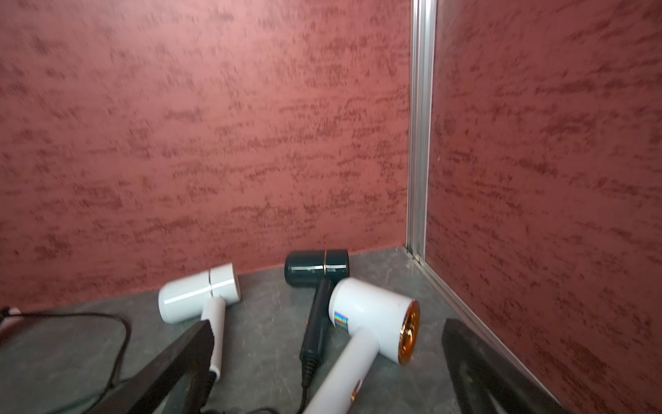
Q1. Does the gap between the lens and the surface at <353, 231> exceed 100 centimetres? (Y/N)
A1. N.

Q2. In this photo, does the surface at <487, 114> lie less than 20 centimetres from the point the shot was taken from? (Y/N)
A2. N.

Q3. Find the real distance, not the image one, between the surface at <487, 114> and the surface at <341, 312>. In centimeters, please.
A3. 34 centimetres.

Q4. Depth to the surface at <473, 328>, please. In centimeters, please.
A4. 39 centimetres.

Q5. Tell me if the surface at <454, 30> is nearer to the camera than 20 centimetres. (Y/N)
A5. N.

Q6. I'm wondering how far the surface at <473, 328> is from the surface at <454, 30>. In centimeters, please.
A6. 47 centimetres.

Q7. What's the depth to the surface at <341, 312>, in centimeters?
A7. 32 centimetres.

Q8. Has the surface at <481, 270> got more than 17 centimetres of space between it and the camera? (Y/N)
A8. Y.

